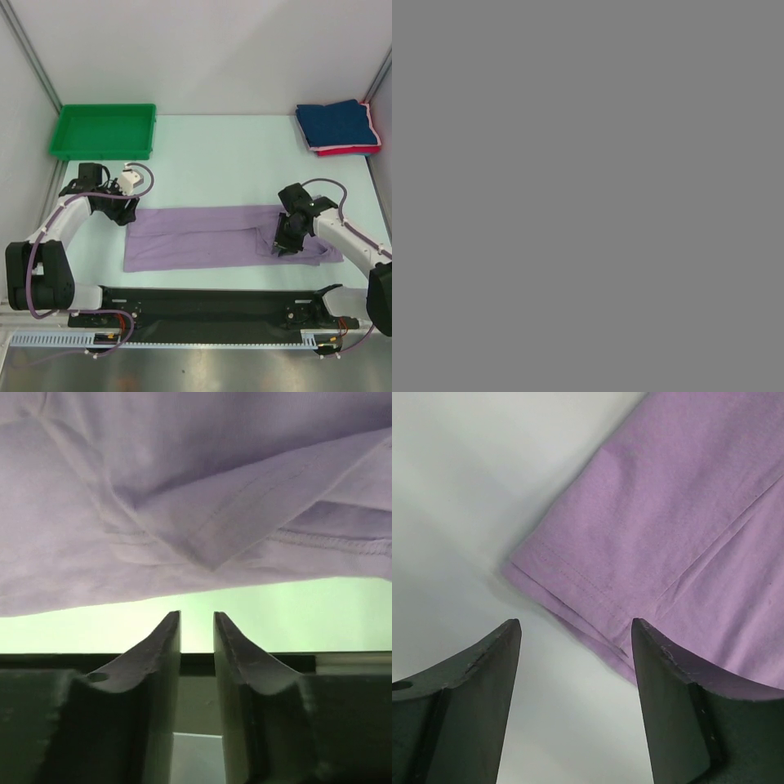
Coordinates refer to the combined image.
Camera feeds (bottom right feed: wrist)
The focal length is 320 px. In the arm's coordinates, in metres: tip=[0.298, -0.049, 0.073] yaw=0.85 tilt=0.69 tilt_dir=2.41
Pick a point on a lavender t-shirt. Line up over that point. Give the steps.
Lavender t-shirt: at (689, 532)
Where the gripper would land: (570, 601)
Offset right in the picture ~ 0.072 m
Offset up in the picture ~ 0.042 m
Picture right, in the arm's axes = (cos(yaw), sin(yaw)) = (cos(0.85), sin(0.85)) = (0.660, 0.751)
Picture up, in the arm's axes = (-sin(yaw), cos(yaw)) = (-0.751, 0.660)
Move = offset right * picture right + offset up * picture up = 0.072 * (0.660, 0.751) + 0.042 * (-0.751, 0.660) = (0.016, 0.082) m
Target = tip + move = (0.298, -0.049) + (0.016, 0.082) = (0.314, 0.033) m
Distance to move = sqrt(0.016**2 + 0.082**2) = 0.084 m
Lined up before the move (within 0.02 m)? 0.084 >= 0.02, so no
